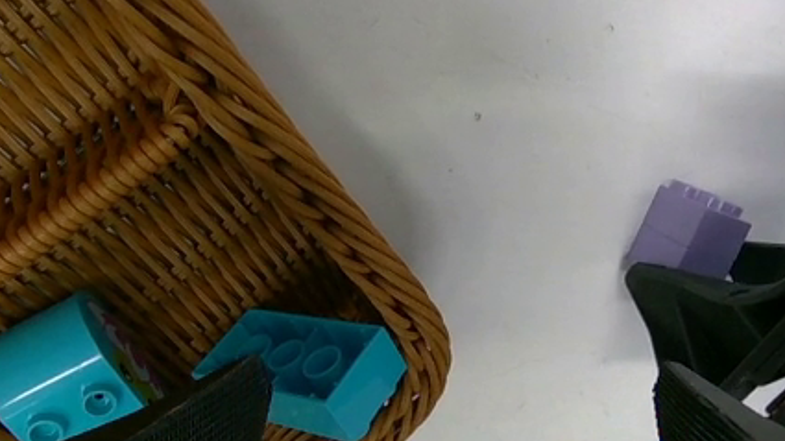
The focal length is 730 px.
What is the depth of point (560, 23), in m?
0.271
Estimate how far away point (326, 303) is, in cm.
26.8
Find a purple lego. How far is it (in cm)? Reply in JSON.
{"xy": [693, 233], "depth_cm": 31.7}
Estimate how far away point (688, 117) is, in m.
0.317
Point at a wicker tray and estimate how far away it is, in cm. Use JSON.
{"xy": [93, 143], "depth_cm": 19.5}
